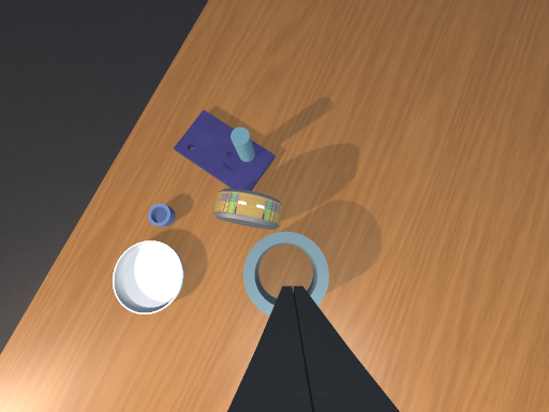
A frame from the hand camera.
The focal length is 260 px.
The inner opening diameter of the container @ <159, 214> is 2.3 cm.
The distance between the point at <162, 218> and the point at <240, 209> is 15.2 cm.
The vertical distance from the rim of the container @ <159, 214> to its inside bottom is 1.3 cm.
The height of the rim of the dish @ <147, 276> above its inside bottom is 1.4 cm.
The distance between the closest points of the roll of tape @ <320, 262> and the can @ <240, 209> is 0.5 cm.
